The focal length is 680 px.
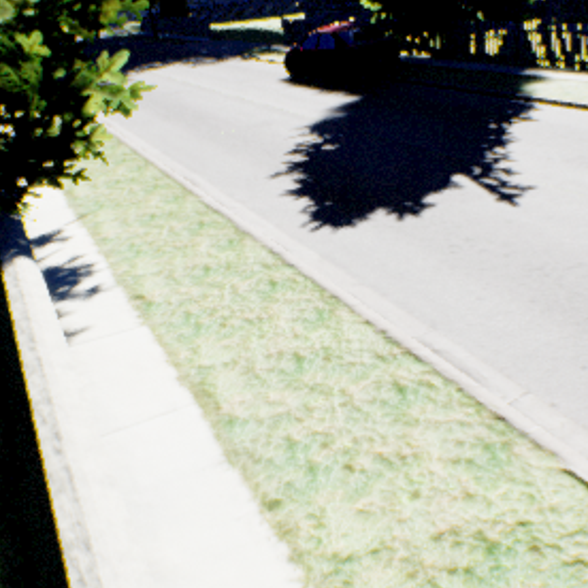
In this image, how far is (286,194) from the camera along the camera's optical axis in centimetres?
1143

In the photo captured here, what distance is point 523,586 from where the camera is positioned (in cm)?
379

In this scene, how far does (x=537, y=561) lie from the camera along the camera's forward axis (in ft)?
12.9

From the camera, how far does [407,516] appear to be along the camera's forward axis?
14.3ft

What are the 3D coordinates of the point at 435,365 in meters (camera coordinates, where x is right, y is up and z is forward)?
(1.24, -0.62, 5.94)

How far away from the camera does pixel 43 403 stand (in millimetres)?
4771

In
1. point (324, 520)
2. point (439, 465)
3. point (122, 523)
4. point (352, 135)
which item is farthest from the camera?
point (352, 135)

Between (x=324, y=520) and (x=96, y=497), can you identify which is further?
(x=324, y=520)

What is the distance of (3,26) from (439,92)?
12.5 m

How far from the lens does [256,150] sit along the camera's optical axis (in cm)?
1463

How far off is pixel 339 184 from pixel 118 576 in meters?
9.12

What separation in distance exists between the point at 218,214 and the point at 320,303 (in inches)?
149

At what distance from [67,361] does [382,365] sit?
2.64 metres

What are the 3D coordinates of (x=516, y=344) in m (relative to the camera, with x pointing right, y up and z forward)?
(2.08, -0.46, 6.32)

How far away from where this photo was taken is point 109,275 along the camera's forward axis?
344 inches

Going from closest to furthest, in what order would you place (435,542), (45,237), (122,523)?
(122,523)
(435,542)
(45,237)

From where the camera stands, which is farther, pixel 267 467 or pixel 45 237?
pixel 45 237

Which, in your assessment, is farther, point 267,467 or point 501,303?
point 501,303

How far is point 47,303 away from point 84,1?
17.6ft

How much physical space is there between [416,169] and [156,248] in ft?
16.4

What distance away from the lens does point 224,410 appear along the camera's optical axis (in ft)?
18.7

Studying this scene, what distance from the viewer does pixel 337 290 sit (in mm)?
7541

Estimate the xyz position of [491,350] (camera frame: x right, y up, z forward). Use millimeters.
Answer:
(1826, -518, 6271)
